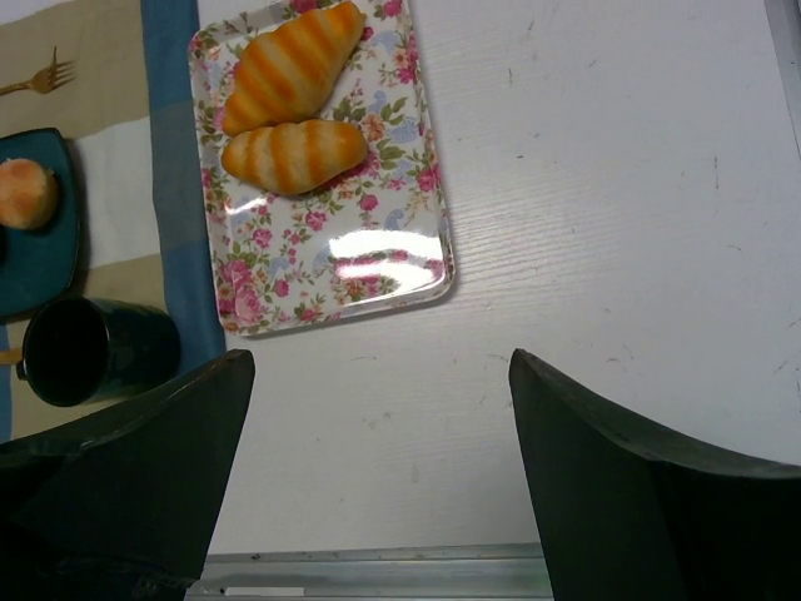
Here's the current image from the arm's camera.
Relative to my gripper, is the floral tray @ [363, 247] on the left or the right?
Left.
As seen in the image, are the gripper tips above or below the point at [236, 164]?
The gripper tips appear below the point at [236, 164] in the image.
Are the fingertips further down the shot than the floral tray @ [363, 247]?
Yes.
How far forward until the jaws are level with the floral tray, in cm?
The floral tray is 22.1 centimetres ahead.
